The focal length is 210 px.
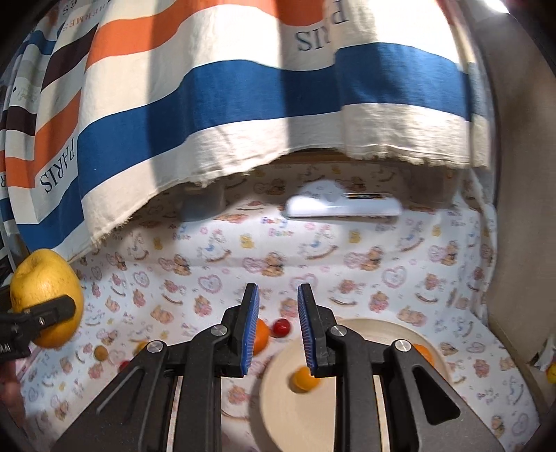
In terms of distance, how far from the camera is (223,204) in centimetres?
29.2

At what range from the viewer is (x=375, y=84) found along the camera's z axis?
142mm

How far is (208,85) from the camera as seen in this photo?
0.477ft

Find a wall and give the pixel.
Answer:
(514, 209)

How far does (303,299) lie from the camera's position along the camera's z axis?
9.9 centimetres

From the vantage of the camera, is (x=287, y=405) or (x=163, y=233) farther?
(x=163, y=233)

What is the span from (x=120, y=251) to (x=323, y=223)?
12.37 inches

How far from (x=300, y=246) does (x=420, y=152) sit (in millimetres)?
170

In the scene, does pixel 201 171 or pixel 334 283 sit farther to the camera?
pixel 334 283

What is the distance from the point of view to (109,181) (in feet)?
0.510

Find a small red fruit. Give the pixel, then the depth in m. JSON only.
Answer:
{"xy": [280, 327], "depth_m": 0.252}

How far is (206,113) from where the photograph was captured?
0.511 feet

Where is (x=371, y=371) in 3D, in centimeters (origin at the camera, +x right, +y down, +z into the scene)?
(2.9, 4.2, 5.1)

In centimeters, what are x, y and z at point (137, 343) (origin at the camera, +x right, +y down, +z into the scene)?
(-20.7, 16.1, 23.3)

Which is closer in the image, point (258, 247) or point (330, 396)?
point (330, 396)

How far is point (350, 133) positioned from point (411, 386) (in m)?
0.207

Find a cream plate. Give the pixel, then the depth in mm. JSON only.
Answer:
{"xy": [288, 417], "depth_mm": 143}

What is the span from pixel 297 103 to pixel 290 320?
11.35 inches

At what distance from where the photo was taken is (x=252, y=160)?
0.190 metres

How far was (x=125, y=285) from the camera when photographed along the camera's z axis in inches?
11.96
